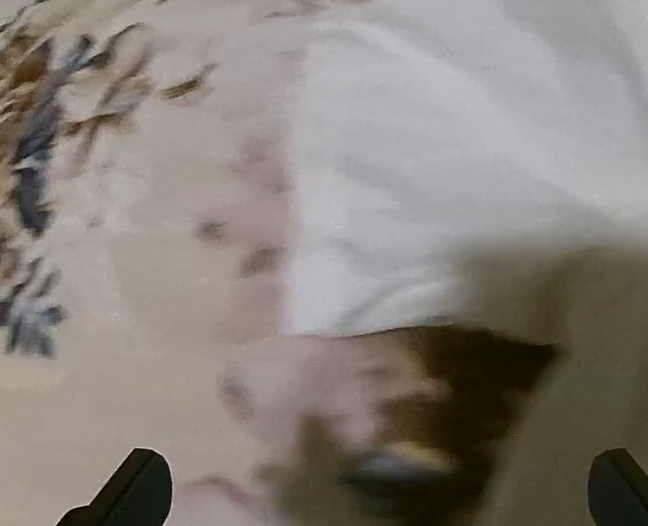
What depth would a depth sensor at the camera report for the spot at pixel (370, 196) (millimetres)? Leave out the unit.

207

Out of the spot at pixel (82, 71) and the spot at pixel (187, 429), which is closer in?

spot at pixel (187, 429)

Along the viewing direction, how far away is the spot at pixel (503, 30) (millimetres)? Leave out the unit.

221

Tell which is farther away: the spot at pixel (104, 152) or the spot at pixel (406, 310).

spot at pixel (104, 152)

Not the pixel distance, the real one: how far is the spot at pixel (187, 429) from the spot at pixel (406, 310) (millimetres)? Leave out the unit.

102

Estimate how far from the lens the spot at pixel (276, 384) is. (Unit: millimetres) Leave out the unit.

192

